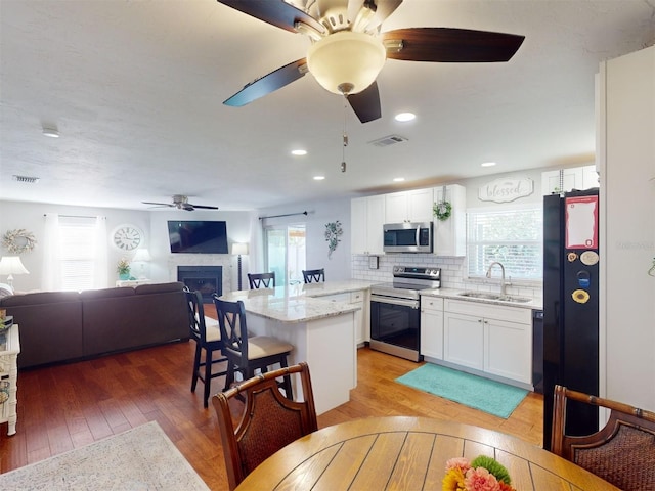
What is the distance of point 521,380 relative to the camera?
331 cm

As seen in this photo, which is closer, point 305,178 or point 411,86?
point 411,86

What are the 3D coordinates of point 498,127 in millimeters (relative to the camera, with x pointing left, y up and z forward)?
(-1297, 894, 2477)

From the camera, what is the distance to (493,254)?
408cm

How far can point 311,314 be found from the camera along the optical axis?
2.62 meters

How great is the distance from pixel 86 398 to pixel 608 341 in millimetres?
4048

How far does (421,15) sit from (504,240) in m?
3.32

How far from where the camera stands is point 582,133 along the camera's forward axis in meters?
2.60

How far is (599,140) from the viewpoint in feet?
4.94

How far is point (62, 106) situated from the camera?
6.98ft

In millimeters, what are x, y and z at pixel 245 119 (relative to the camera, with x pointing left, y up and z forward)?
(594, 912, 2361)

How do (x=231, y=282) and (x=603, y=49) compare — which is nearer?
(x=603, y=49)

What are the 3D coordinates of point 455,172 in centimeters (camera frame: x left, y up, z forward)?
(-154, 88, 393)

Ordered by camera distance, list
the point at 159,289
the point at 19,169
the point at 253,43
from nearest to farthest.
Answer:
the point at 253,43 < the point at 19,169 < the point at 159,289

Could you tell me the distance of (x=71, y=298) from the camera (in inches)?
159

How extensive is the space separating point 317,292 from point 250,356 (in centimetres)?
173

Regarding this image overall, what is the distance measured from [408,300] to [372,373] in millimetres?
1029

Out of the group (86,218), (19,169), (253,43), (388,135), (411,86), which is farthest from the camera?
(86,218)

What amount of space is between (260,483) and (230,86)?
6.16ft

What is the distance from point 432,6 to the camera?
49.3 inches

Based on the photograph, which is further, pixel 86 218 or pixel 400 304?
pixel 86 218

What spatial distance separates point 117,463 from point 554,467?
250 cm

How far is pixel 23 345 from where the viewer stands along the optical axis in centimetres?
373
